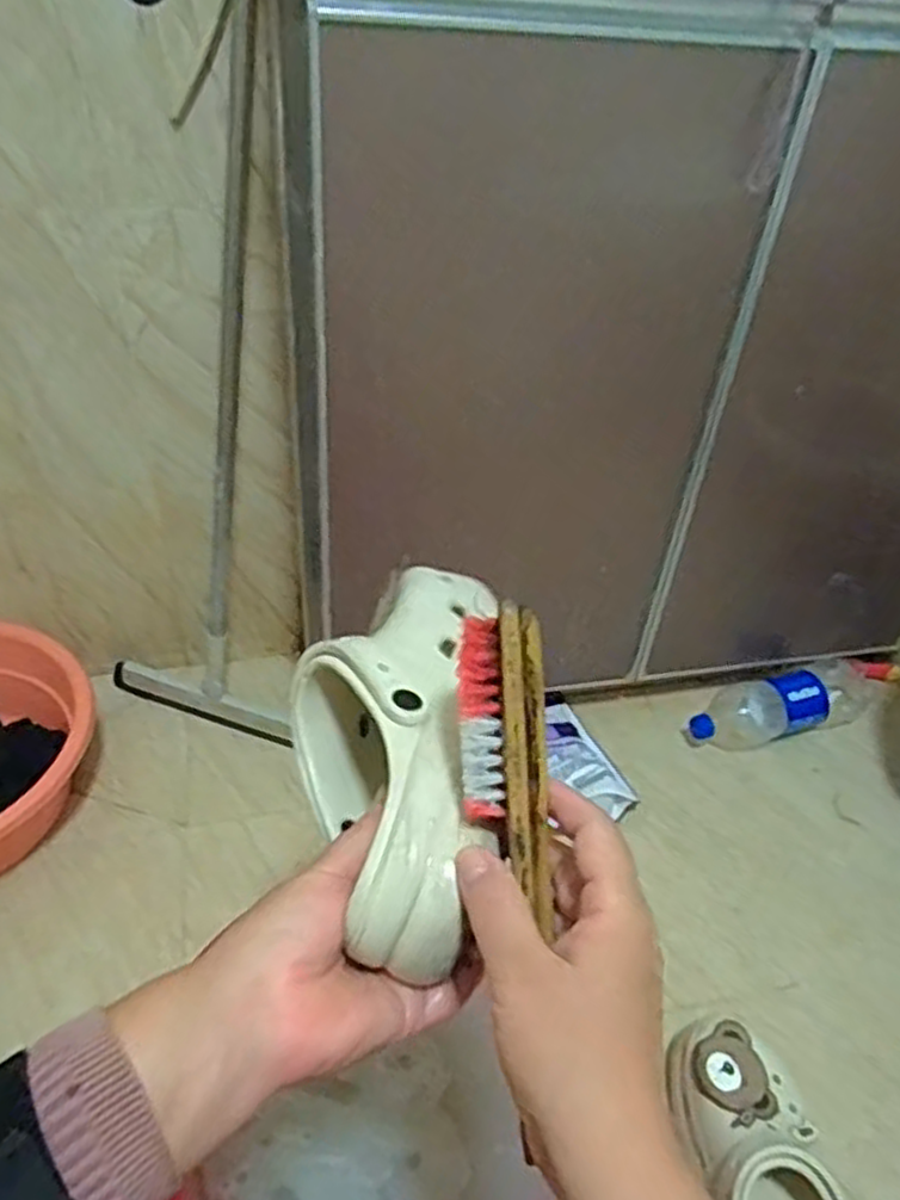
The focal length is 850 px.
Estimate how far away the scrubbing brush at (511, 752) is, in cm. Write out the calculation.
Edges: (526, 608), (543, 939)
True span across the view ≈ 14.1 cm
Span in the image = √((543 − 526)² + (939 − 608)²) = 331 px
Depth = focal length × true span / span in the image = 850 × 14.1 / 331 = 36.2 cm
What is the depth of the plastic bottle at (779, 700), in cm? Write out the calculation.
Edges: (682, 734), (874, 685)
True span across the view ≈ 25.4 cm
Span in the image = √((874 − 682)² + (734 − 685)²) = 198 px
Depth = focal length × true span / span in the image = 850 × 25.4 / 198 = 109.0 cm
